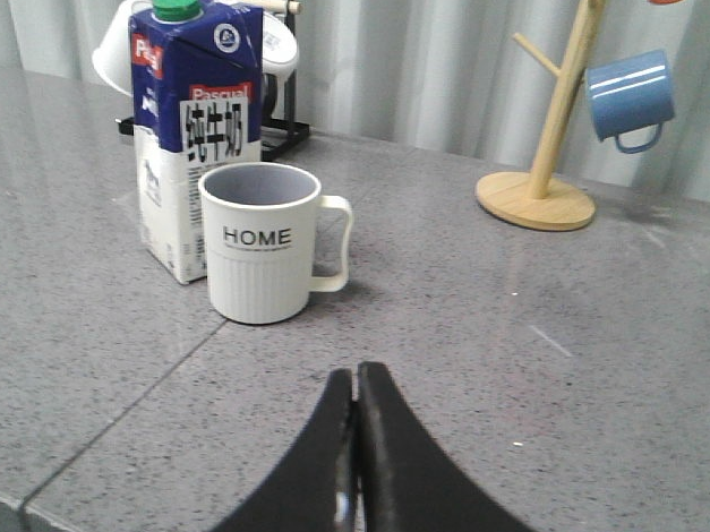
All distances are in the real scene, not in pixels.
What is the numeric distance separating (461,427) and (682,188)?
580 mm

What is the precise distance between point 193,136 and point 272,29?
11.51 inches

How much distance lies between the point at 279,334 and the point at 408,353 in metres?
0.092

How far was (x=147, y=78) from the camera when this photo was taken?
0.371 meters

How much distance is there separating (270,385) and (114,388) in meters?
0.092

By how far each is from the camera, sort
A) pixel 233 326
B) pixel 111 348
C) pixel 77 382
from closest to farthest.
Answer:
pixel 77 382, pixel 111 348, pixel 233 326

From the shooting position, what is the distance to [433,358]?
38.9cm

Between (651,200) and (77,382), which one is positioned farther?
(651,200)

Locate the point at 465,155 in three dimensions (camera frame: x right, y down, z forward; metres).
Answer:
(0.164, -0.163, 0.824)

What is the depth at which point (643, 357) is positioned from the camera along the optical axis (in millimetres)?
410

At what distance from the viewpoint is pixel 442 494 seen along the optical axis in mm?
70

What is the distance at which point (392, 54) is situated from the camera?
30.48 inches

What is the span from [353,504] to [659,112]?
561 millimetres

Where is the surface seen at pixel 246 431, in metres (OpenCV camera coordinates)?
(-0.062, 0.094, 0.320)

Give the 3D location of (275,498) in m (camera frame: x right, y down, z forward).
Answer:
(-0.010, 0.029, 0.070)

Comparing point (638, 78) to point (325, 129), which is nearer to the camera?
point (638, 78)

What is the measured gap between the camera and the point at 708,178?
70.8 centimetres

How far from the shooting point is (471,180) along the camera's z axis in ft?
2.233

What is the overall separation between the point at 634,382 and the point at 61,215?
0.497m

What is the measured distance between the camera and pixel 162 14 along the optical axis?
1.154 ft

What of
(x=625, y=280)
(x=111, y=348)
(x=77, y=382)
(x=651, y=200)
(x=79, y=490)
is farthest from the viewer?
(x=651, y=200)

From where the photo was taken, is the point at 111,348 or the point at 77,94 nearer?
the point at 111,348

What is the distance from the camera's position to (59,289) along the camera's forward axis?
0.420 meters
